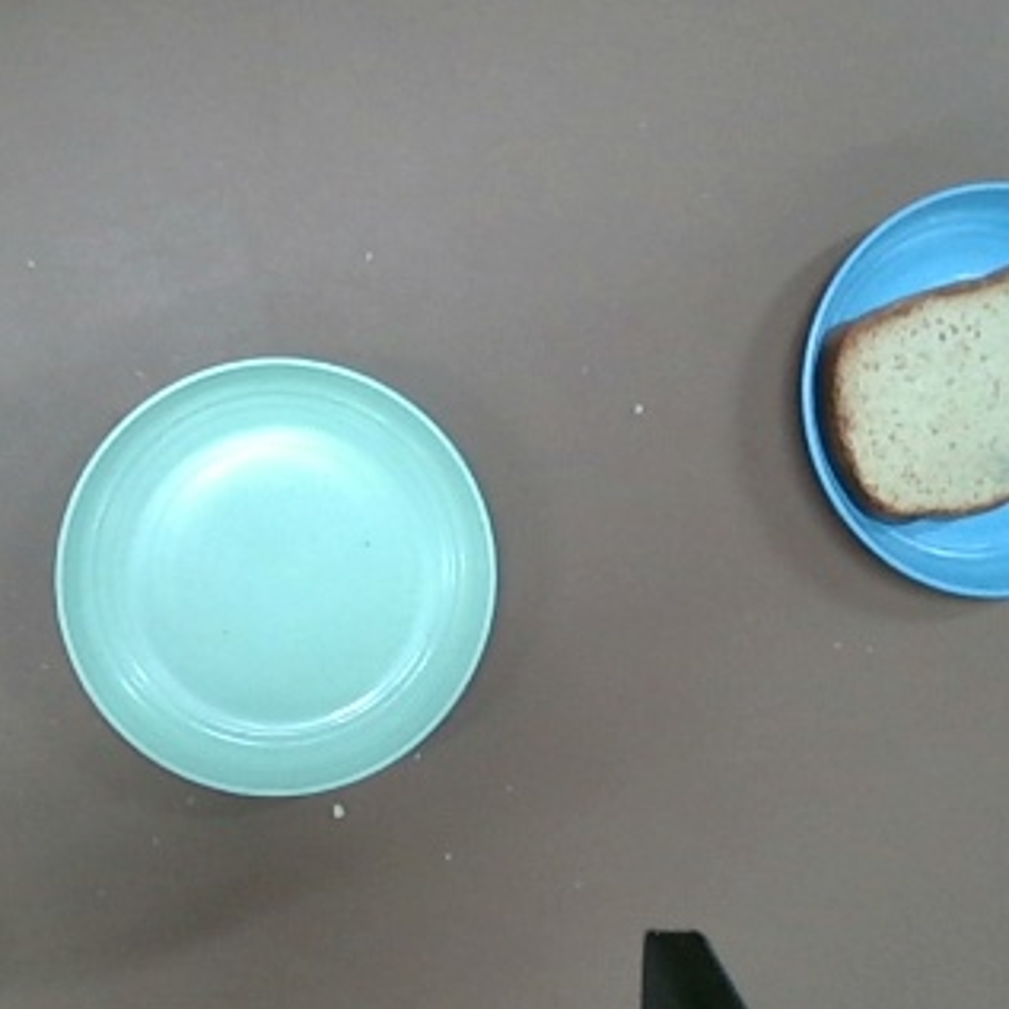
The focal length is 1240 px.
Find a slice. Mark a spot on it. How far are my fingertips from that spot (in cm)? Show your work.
Where the fingertips would meet: pixel (283, 957), depth ≈ 16.4 cm
Slice: pixel (969, 405), depth ≈ 58.5 cm
Ahead = object depth - fingertip depth = 58.5 - 16.4 = 42.1 cm
Right of the fingertips ≈ 30.0 cm
Down from the fingertips ≈ -10.3 cm
Distance = √(ahead² + right² + down²) = √(42.1² + 30.0² + (-10.3)²) = 52.7 cm
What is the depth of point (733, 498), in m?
0.60
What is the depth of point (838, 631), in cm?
60.9
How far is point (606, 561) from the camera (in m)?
0.60
